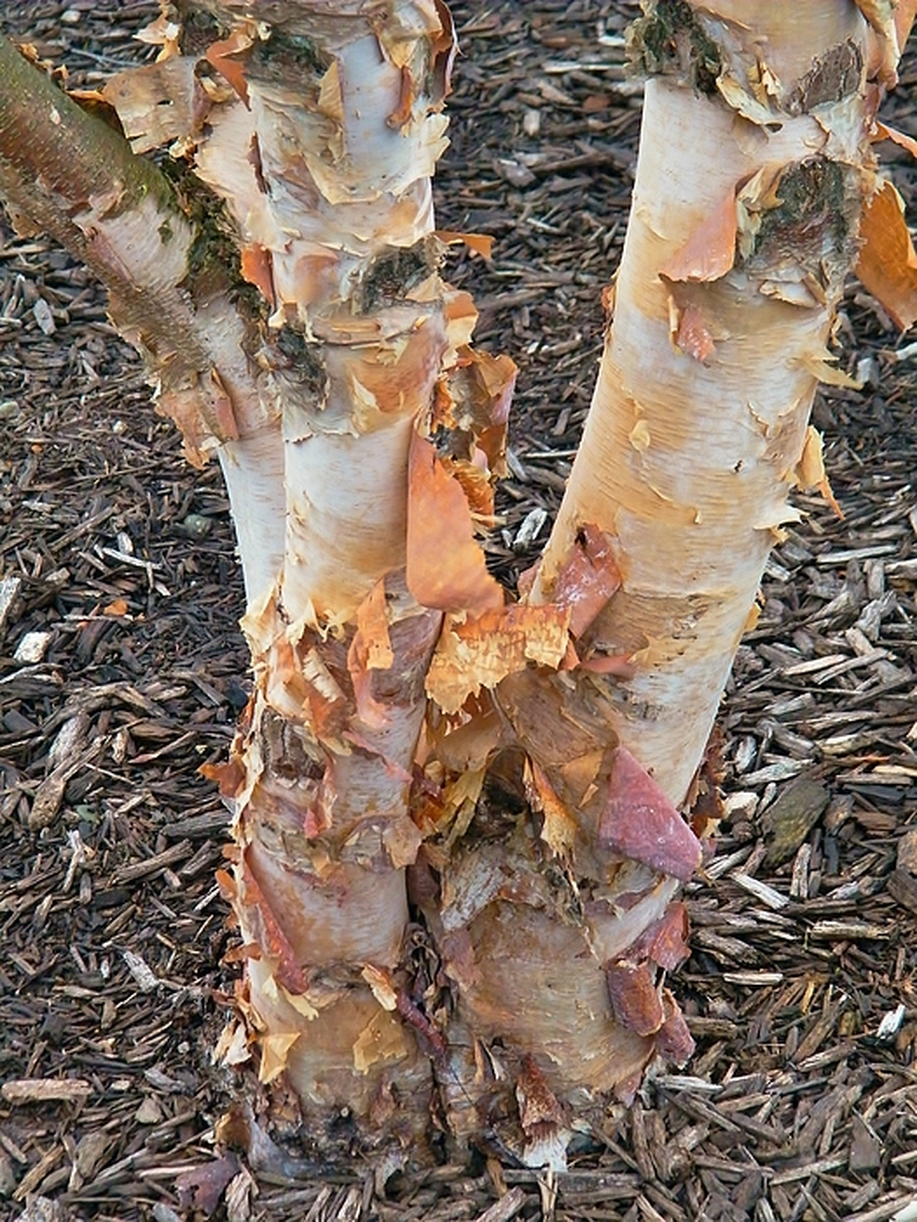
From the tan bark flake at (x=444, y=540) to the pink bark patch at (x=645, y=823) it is 22.0 centimetres.
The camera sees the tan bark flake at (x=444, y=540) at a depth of 102.8 centimetres.
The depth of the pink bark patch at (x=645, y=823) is 115.6 centimetres.
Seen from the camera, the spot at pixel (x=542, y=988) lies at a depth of 128.1 centimetres.
